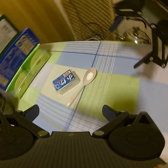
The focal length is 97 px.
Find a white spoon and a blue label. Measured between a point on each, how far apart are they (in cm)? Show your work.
White spoon: at (84, 83), depth ≈ 32.1 cm
Blue label: at (65, 81), depth ≈ 31.7 cm
Difference in the image plane ≈ 6.2 cm
Depth difference = 32.1 - 31.7 = 0.4 cm
Total distance = sqrt(difference in the image plane^2 + depth difference^2) = sqrt(6.2^2 + 0.4^2) = 6.2 cm
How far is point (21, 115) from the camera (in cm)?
8.3
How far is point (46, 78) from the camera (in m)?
0.411
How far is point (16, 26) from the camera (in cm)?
46.1
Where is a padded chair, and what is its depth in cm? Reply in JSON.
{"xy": [89, 19], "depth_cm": 67.2}
